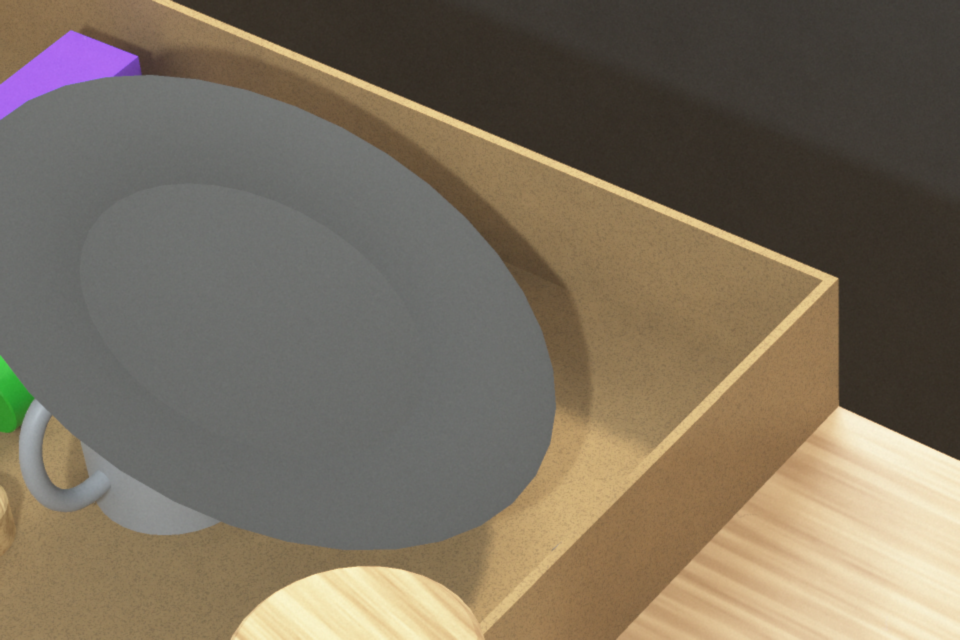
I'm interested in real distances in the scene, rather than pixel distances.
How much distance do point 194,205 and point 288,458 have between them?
0.14 meters

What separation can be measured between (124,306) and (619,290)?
0.26 metres

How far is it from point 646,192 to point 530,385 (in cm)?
60.0

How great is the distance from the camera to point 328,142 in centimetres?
129.7

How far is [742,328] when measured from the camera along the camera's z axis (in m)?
1.29

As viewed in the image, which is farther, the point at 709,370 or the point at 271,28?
the point at 271,28

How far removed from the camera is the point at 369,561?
1.24 meters

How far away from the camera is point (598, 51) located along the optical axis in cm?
177.4

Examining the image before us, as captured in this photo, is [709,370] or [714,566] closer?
[714,566]

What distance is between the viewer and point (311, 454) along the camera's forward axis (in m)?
1.16

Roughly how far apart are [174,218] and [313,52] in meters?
0.75

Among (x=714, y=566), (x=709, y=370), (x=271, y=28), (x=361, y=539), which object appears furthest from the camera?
(x=271, y=28)

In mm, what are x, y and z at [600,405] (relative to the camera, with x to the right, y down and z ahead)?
(54, 38, 1296)

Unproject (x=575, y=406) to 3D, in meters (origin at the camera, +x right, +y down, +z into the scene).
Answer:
(0.043, 0.039, 1.297)

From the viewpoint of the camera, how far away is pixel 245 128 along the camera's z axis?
4.199 feet

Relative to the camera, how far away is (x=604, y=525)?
1148 mm

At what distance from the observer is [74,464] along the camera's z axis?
1.30 metres

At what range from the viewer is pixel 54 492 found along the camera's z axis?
4.017 feet

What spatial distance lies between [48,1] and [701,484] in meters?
0.49

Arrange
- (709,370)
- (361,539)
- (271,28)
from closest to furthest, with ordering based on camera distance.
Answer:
(361,539) → (709,370) → (271,28)

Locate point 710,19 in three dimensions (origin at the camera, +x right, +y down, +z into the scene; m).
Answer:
(0.135, -0.176, 1.692)

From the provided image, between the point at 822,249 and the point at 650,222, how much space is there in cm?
47.4

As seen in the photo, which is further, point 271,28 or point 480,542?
point 271,28
